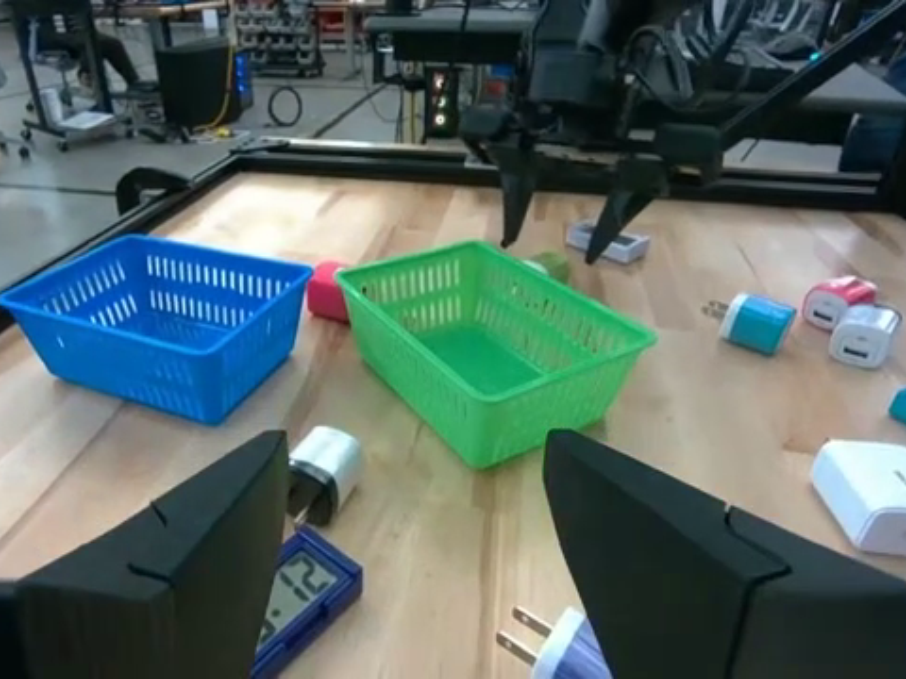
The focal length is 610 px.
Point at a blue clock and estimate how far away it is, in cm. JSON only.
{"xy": [319, 578], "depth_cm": 23.4}
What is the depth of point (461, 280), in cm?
40.3
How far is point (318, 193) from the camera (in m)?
0.683
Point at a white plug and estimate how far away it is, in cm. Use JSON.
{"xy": [861, 338], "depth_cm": 37.2}
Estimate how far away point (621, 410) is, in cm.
34.4
